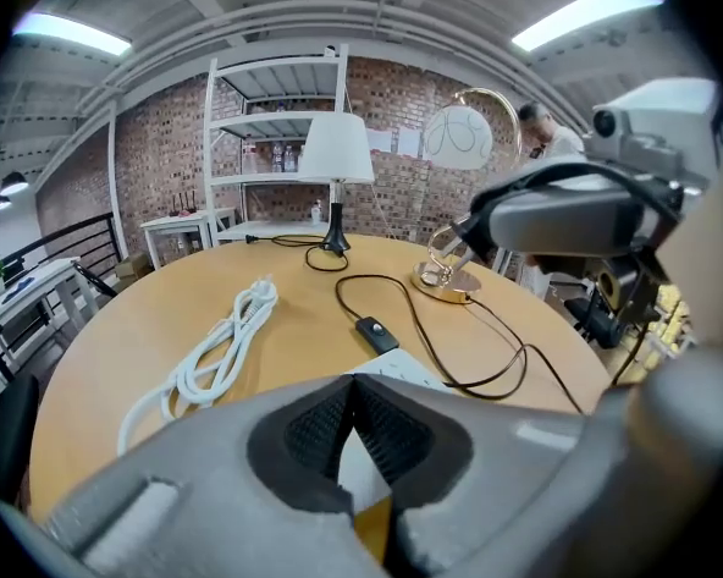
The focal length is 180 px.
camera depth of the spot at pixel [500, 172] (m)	1.787
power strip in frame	True.
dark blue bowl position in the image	Not in the image.
